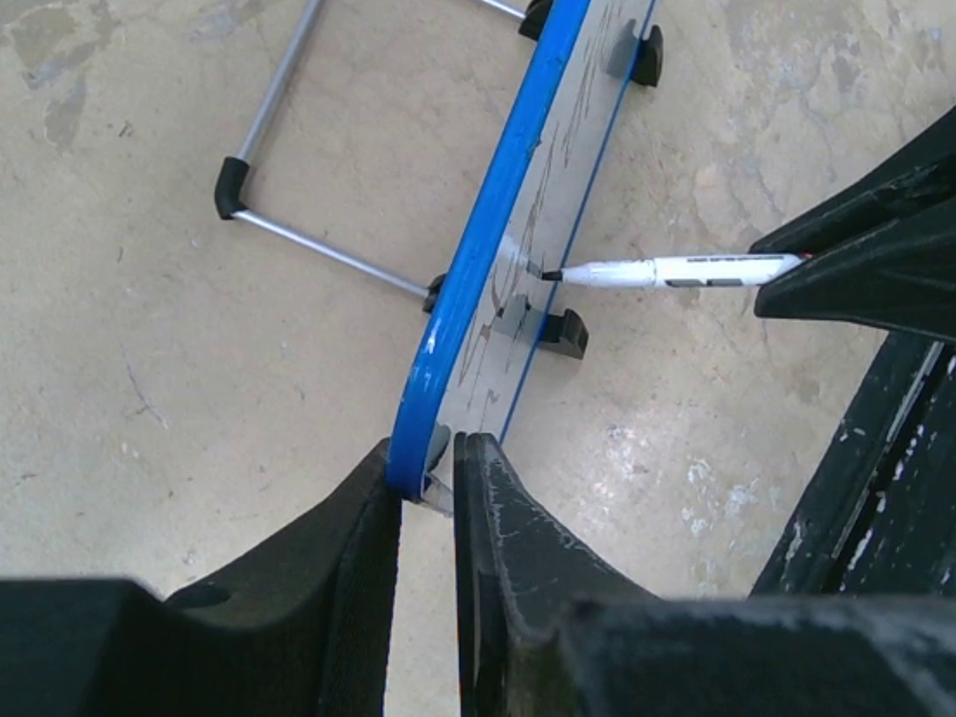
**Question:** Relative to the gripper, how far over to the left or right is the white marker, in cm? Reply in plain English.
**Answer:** For the fingers to line up with the white marker, the hand should shift 7.8 centimetres right.

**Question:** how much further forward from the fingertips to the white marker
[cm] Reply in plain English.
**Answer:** Looking down the gripper's axis, the fingertips are behind the white marker by 8.6 centimetres.

